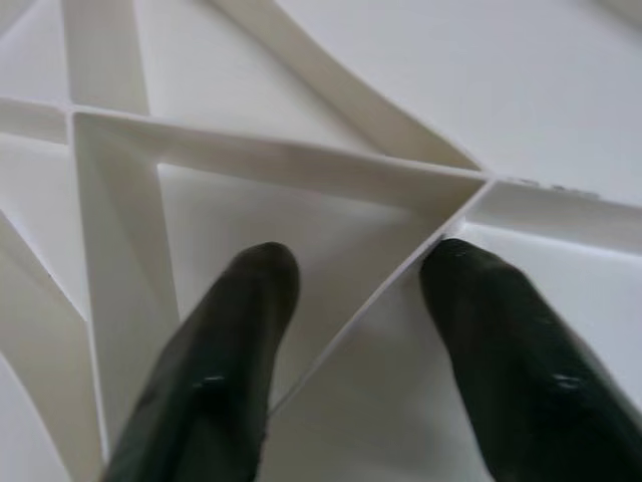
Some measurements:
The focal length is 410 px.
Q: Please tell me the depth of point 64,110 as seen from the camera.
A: ~121 millimetres
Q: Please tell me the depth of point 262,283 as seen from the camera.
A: ~75 millimetres
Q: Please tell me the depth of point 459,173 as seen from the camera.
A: ~95 millimetres
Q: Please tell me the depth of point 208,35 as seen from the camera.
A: ~143 millimetres
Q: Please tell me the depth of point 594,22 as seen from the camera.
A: ~112 millimetres
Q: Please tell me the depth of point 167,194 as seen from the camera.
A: ~126 millimetres
